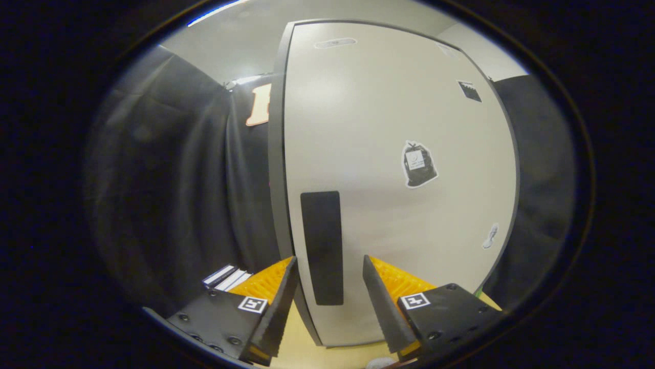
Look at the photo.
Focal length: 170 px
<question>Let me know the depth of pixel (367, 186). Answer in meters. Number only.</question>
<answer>0.150</answer>
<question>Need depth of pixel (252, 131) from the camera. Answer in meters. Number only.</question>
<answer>0.734</answer>
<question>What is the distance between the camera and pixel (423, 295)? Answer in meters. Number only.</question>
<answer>0.062</answer>
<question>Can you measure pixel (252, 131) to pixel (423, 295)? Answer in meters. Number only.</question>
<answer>0.908</answer>
